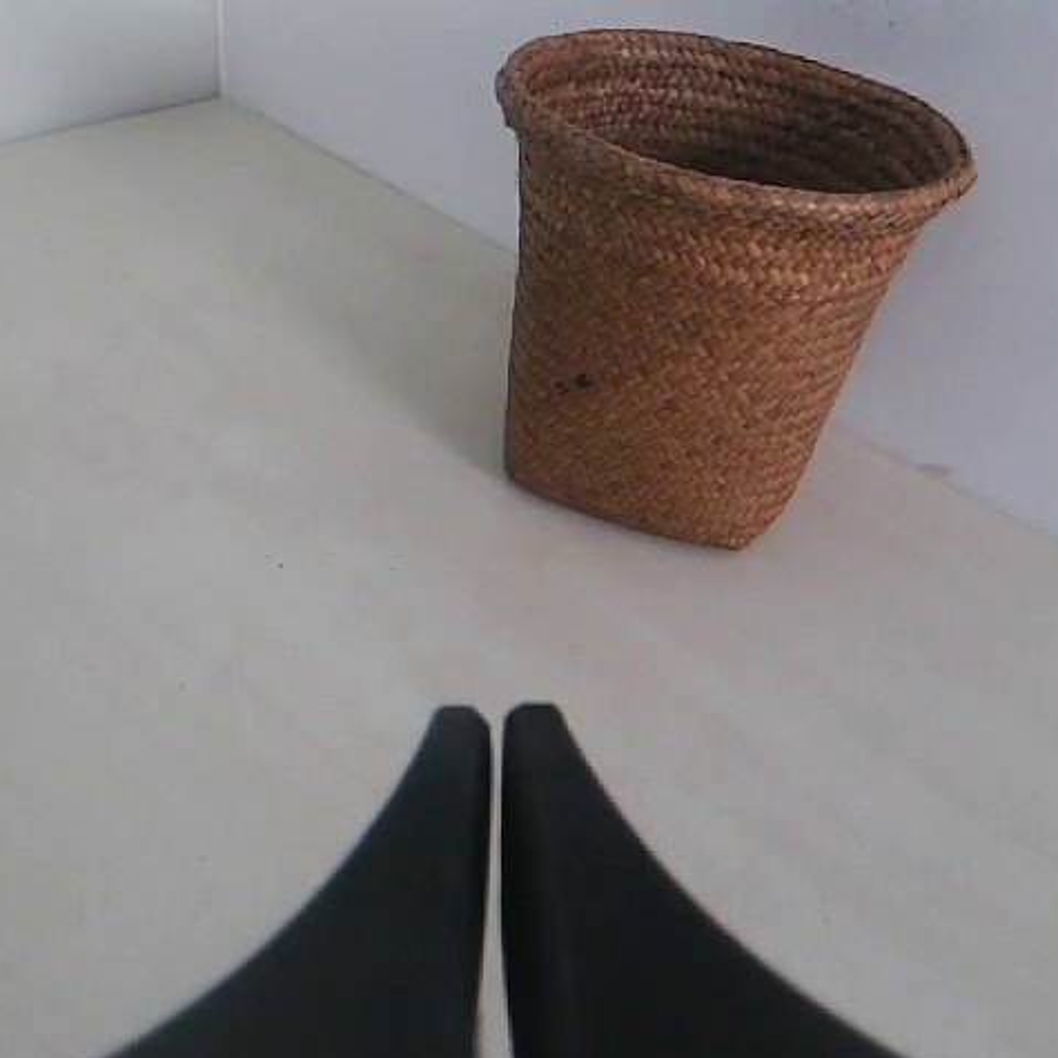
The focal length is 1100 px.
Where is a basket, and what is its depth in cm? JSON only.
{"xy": [716, 292], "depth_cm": 53.9}
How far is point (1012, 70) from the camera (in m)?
0.609
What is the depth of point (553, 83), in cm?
64.6
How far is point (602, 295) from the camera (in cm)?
56.6
